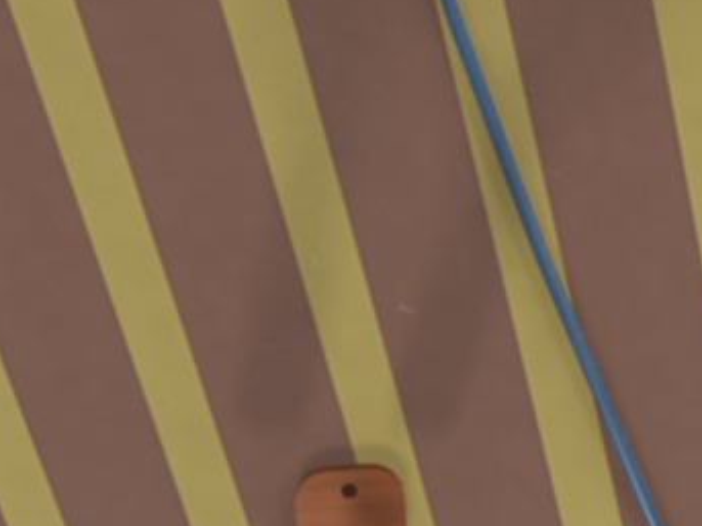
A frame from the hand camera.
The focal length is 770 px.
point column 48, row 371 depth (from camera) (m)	0.18
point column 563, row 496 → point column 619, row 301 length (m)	0.05
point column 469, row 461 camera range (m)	0.19
